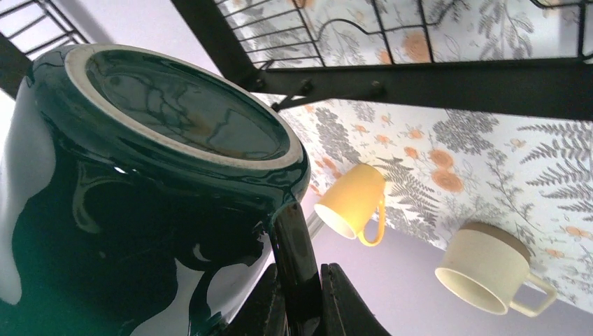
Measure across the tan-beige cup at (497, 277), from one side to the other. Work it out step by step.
Actual span ~ 10.6 cm
Edges: (480, 309), (519, 240)
Span in the image = sqrt((519 - 480)**2 + (309 - 240)**2) = 79 px
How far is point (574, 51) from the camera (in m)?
0.20
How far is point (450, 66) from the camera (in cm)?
23.2
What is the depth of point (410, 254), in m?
0.61
